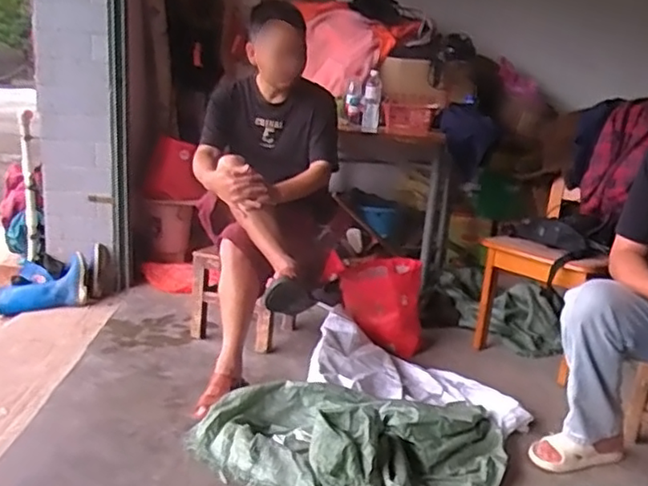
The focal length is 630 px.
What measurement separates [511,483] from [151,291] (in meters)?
1.752

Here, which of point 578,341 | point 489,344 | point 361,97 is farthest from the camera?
point 361,97

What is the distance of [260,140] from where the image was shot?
219.6 centimetres

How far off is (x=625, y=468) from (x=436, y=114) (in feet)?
5.510

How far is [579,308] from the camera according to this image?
1.513 m

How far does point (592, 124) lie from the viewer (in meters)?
2.414

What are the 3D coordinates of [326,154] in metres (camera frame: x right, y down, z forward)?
(0.008, -0.303, 2.192)

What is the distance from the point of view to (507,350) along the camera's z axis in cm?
249.0

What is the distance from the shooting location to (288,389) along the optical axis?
176.2 centimetres

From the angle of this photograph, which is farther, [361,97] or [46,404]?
[361,97]

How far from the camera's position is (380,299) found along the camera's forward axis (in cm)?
224.0

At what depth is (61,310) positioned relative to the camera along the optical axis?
8.196 ft

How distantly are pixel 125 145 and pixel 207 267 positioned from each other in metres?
0.836

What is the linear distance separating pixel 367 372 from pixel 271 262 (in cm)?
47.3

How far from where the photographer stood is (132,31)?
2732 mm

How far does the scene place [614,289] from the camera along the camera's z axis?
146.5cm

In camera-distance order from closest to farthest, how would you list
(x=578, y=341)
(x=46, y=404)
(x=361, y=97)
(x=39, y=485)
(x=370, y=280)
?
(x=39, y=485), (x=578, y=341), (x=46, y=404), (x=370, y=280), (x=361, y=97)

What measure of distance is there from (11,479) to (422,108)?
2188 millimetres

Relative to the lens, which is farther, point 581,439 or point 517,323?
point 517,323

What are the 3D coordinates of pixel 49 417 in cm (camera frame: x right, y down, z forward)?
(-75.6, 48.1, 175.6)

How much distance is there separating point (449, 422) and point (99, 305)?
1632mm

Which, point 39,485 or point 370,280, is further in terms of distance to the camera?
point 370,280

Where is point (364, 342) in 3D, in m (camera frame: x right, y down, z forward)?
(0.138, 0.340, 2.140)
